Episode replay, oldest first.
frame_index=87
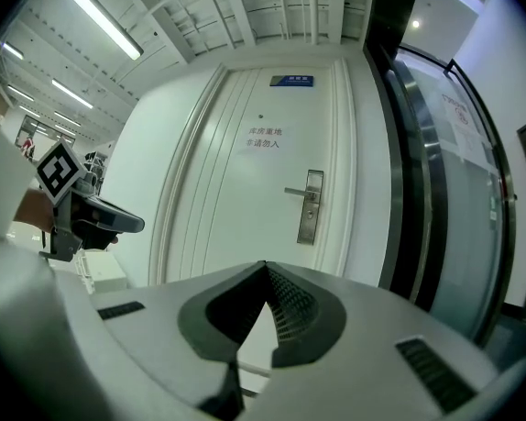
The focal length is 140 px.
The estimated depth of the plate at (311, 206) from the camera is sixty-one centimetres.
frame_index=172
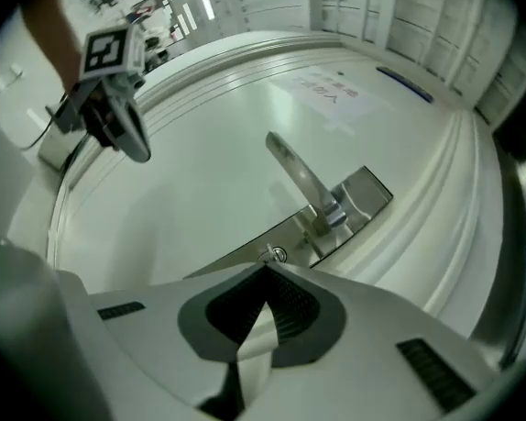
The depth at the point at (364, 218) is seventeen centimetres.
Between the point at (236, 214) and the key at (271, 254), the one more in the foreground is the key at (271, 254).
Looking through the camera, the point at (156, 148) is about thirty centimetres away.
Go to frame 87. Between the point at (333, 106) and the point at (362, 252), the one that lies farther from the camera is the point at (333, 106).
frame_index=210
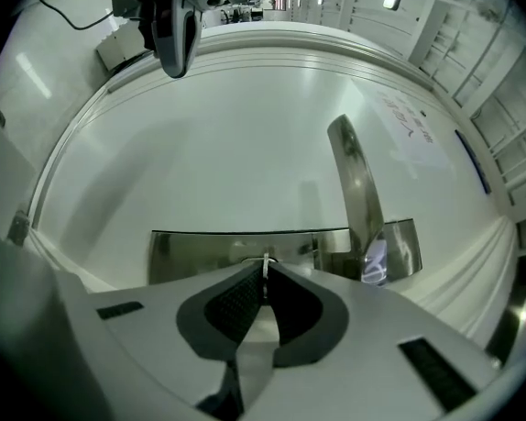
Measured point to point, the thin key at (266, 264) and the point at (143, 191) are twenty centimetres apart.
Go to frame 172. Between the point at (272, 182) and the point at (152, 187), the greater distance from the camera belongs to the point at (152, 187).
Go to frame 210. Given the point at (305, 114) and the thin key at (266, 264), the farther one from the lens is the point at (305, 114).
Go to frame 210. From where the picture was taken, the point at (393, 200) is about fifteen centimetres away.
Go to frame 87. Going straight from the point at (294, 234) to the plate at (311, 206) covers fifteen centimetres.
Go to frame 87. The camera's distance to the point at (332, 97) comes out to sixty-four centimetres.
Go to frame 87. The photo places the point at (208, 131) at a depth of eighty-two centimetres.
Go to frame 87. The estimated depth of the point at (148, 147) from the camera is ninety-one centimetres.
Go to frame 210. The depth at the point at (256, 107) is twenty-one centimetres.
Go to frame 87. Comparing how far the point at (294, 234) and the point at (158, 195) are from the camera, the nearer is the point at (294, 234).
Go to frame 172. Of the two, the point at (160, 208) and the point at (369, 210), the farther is the point at (160, 208).
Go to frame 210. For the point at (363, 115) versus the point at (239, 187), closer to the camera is the point at (239, 187).
